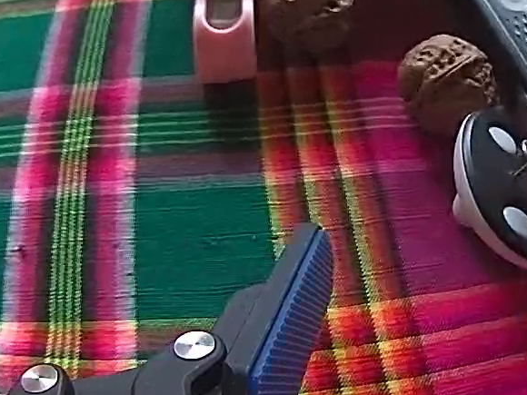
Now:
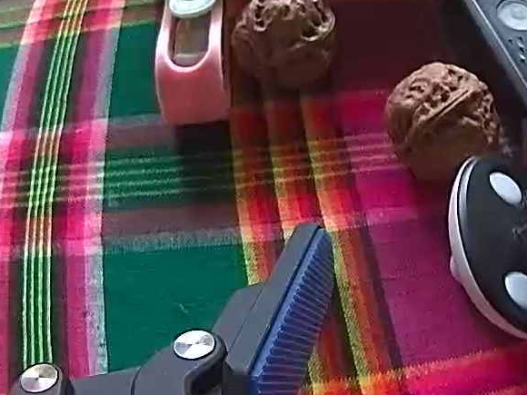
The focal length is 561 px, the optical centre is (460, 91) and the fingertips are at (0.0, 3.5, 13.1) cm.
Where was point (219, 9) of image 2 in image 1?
out of view
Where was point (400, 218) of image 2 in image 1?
[409, 168]
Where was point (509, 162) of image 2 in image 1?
[505, 117]
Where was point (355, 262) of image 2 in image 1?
[368, 205]
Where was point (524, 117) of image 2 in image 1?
[519, 81]
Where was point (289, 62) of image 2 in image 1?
[314, 29]
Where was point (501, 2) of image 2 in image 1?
out of view
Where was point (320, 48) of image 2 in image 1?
[340, 19]
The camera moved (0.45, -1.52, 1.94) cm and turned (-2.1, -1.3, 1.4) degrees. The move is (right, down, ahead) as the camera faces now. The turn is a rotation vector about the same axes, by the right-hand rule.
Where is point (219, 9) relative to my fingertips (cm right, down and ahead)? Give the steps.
Match in image 1: out of view, so can't triangulate
Estimated depth ~ 14.1 cm
Right of the camera ~ -6.5 cm
Down from the camera ~ -2.2 cm
Offset = (right, down, depth) - fingertips = (-6.5, -2.2, 14.1) - (0.0, 3.5, 13.1) = (-6.5, -5.7, 1.0) cm
Between the fingers? no
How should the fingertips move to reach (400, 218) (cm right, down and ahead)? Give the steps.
Match in image 1: (409, 168)
Lens distortion: small
Corrected for the turn = (409, 168) rotated by (2.1, 1.3, -1.4) degrees = (424, 148)
Shift in y = 148 - 218 = -70 px
Pixels from centre = 148 - 91 = 57 px
Depth = (focal length * move down - pixels from centre * move ahead) / shift = (561 * (-1.52) - 57 * 1.94) / (-70) = (-852.72 - 110.58) / (-70) = -963.3 / (-70) = 13.8 cm
Right of the camera = (x - centre x) * depth / focal length = (400 - 460) * 13.8 / 561 = -1.5 cm
Down from the camera = (y - centre y) * depth / focal length = (218 - 91) * 13.8 / 561 = 3.1 cm
Offset = (right, down, depth) - fingertips = (-1.5, 3.1, 13.8) - (0.0, 3.5, 13.1) = (-1.5, -0.4, 0.7) cm
Between the fingers? maybe
